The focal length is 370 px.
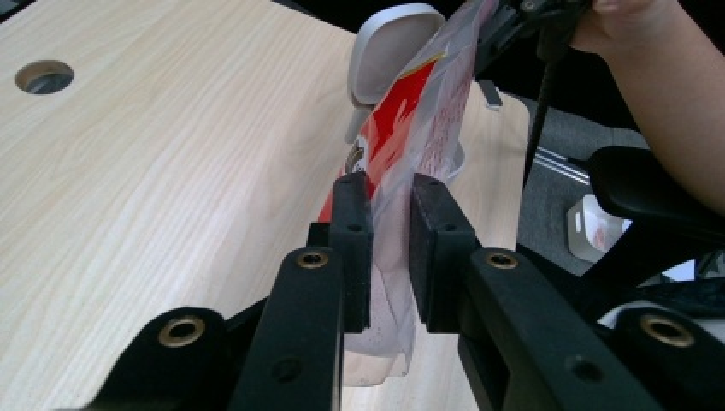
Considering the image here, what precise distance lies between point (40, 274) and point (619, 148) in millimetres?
573

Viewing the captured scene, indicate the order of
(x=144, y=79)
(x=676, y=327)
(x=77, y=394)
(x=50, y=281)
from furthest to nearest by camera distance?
1. (x=144, y=79)
2. (x=50, y=281)
3. (x=77, y=394)
4. (x=676, y=327)

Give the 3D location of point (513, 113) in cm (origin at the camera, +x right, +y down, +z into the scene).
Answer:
(20.2, -12.2, 49.3)

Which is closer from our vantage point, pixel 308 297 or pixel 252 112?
pixel 308 297

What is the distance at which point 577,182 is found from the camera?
4.370 ft

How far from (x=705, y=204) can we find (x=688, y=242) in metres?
0.068

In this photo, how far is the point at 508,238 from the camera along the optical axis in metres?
0.393

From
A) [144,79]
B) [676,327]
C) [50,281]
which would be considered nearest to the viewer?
[676,327]

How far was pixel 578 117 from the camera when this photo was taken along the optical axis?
1.506 metres

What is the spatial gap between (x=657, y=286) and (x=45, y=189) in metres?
0.656

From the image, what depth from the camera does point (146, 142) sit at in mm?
361

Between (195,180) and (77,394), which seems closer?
(77,394)

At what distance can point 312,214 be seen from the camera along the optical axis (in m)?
0.359

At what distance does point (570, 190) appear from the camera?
130.7 centimetres

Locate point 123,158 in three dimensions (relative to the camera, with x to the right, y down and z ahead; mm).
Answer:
(-225, -45, 348)

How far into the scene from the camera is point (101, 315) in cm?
28.1

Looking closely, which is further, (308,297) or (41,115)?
(41,115)

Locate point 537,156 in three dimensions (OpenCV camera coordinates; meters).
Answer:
(0.635, -0.177, 1.340)

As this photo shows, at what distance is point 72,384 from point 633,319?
1.090 ft

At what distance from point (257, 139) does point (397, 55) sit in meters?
0.183

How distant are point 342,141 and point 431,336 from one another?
22.0 centimetres

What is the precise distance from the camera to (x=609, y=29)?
0.871ft

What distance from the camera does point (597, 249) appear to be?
1.104m
